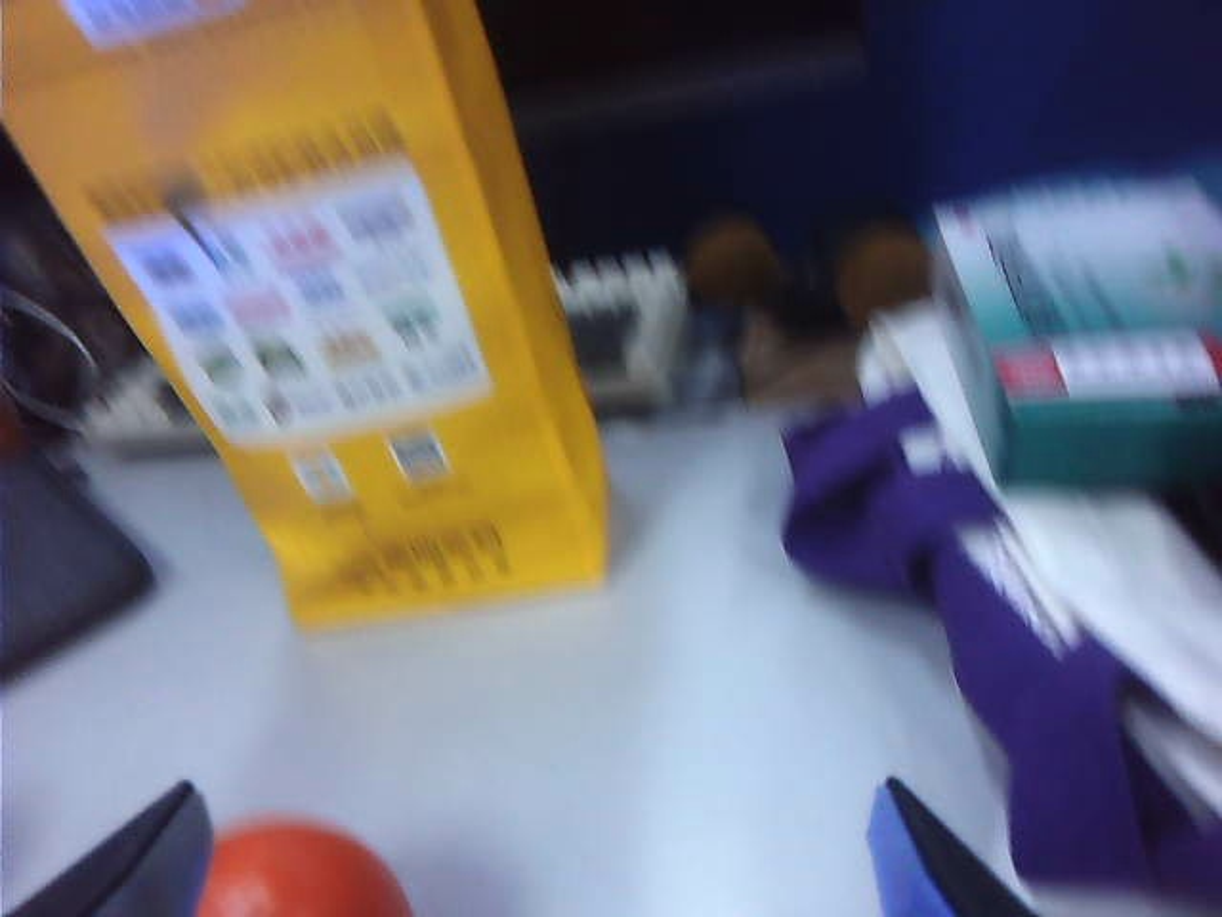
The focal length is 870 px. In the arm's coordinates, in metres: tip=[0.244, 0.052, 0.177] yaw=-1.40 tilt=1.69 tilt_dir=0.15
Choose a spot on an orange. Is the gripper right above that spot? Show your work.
Orange: pixel (298, 872)
Going straight down, the gripper lands: below the picture
Gap right in the picture ≈ -0.094 m
Gap up in the picture ≈ 0.079 m
Picture right, in the arm's axes = (cos(yaw), sin(yaw)) = (cos(-1.40), sin(-1.40)) = (0.170, -0.985)
Picture up, in the arm's axes = (-sin(yaw), cos(yaw)) = (0.985, 0.170)
Move = gap right × picture right + gap up × picture up = -0.094 × (0.170, -0.985) + 0.079 × (0.985, 0.170) = (0.062, 0.106) m
Goal = tip + move = (0.244, 0.052) + (0.062, 0.106) = (0.306, 0.158) m
Length of the move = √(0.062² + 0.106²) = 0.123 m
Lined up (within 0.02 m)? 0.123 ≥ 0.02, so no
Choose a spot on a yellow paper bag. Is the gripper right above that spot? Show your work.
Yellow paper bag: pixel (327, 323)
Going straight down, the gripper lands: below the picture
Gap right in the picture ≈ -0.103 m
Gap up in the picture ≈ 0.232 m
Picture right, in the arm's axes = (cos(yaw), sin(yaw)) = (cos(-1.40), sin(-1.40)) = (0.170, -0.985)
Picture up, in the arm's axes = (-sin(yaw), cos(yaw)) = (0.985, 0.170)
Move = gap right × picture right + gap up × picture up = -0.103 × (0.170, -0.985) + 0.232 × (0.985, 0.170) = (0.211, 0.141) m
Goal = tip + move = (0.244, 0.052) + (0.211, 0.141) = (0.455, 0.193) m
Length of the move = √(0.211² + 0.141²) = 0.254 m
Lined up (within 0.02 m)? 0.254 ≥ 0.02, so no
